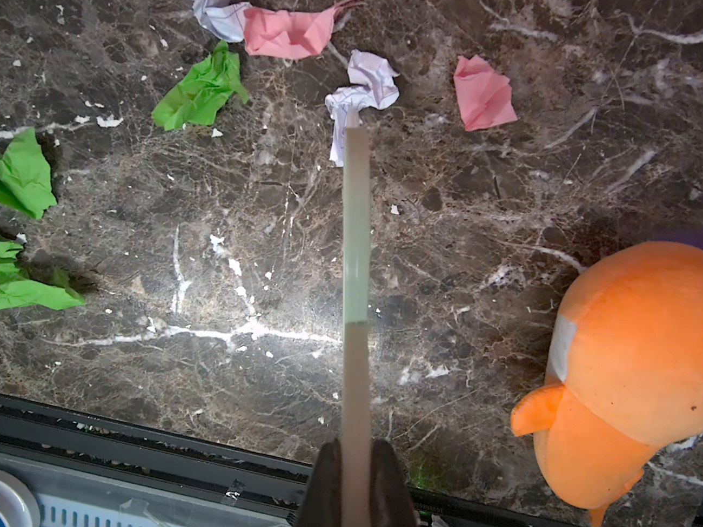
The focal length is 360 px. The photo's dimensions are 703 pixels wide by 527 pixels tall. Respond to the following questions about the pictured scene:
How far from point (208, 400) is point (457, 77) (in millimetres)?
322

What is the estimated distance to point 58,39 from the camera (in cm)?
27.2

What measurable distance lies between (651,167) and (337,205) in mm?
235

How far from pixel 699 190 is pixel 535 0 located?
0.18 m

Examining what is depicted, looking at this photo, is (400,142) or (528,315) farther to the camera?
(528,315)

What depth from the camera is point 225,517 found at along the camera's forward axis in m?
0.35

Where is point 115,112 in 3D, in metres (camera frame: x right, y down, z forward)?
(-0.184, -0.111, 0.281)

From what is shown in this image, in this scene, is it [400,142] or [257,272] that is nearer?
[400,142]

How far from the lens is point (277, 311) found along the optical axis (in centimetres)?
30.9

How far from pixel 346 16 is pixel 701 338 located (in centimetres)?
28.7

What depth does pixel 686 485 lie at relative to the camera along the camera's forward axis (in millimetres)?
320

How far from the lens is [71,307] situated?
1.046 ft

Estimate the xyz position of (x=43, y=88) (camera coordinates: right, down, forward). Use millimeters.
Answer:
(-240, -128, 281)

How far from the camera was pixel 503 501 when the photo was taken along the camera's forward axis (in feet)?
1.10

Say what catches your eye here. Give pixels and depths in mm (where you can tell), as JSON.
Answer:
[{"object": "pale green brush", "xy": [356, 232]}, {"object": "white scrap", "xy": [367, 86], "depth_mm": 252}]

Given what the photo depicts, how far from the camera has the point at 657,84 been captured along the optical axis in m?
0.26

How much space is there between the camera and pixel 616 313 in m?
0.21

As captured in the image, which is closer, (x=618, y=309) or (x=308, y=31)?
(x=618, y=309)
